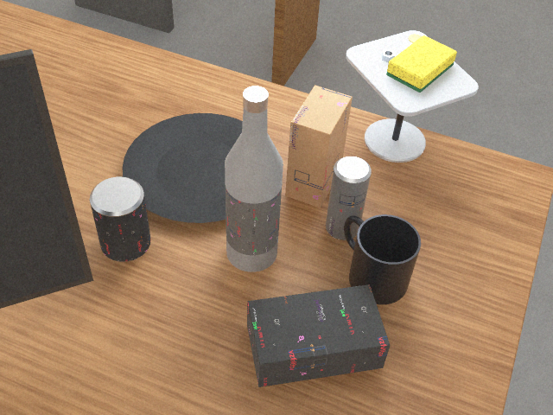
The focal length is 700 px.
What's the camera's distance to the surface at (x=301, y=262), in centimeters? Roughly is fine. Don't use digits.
one hundred four centimetres

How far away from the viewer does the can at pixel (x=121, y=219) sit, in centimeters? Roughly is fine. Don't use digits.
ninety-five centimetres

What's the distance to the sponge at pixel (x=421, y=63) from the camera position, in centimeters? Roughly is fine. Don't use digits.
one hundred seven centimetres

